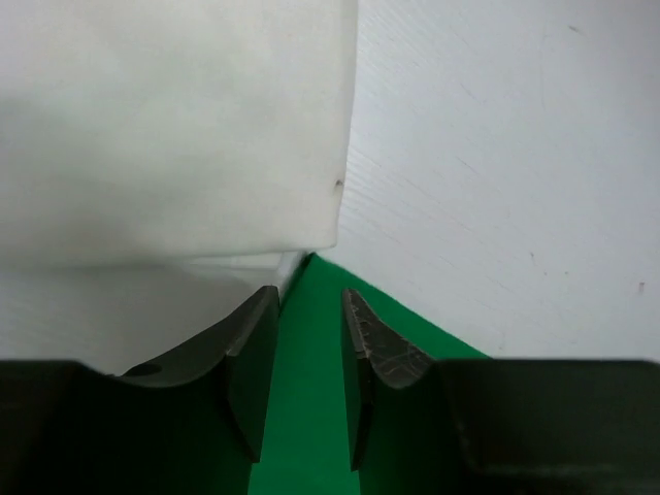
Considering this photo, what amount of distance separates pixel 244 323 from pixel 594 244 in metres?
0.250

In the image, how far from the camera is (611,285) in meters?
0.275

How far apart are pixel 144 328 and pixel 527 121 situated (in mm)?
213

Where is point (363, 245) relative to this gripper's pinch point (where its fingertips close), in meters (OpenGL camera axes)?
(0.025, 0.019, -0.042)

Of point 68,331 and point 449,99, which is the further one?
point 449,99

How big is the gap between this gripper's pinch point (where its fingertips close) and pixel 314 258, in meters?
0.035

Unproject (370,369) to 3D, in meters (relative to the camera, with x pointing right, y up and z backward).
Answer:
(0.009, -0.022, -0.075)

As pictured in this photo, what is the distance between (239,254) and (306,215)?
30mm

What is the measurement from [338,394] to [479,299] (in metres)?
0.096

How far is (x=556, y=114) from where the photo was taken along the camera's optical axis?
0.222m

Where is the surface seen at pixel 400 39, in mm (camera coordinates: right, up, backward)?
(34, 93, -176)

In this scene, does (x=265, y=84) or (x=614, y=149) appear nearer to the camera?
(x=265, y=84)

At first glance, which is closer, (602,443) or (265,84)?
(602,443)

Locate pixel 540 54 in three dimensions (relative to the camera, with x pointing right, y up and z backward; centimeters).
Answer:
(11.4, 10.3, -20.9)

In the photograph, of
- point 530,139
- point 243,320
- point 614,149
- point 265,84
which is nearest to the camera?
point 243,320

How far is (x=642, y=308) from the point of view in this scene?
297mm

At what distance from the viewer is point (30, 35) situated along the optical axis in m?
0.109

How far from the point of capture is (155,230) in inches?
5.30

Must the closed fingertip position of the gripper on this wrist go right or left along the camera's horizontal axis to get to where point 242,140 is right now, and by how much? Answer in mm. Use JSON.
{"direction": "left", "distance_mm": 22}

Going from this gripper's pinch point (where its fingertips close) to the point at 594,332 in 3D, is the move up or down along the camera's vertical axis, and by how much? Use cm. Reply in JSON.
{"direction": "down", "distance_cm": 4.0}

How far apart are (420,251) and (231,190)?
0.106 m

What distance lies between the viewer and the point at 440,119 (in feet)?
0.635

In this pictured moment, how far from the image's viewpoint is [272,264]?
17.6cm

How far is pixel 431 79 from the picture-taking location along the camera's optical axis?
187mm

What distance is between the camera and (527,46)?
0.672 feet

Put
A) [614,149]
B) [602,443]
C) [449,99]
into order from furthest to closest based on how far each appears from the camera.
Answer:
1. [614,149]
2. [449,99]
3. [602,443]
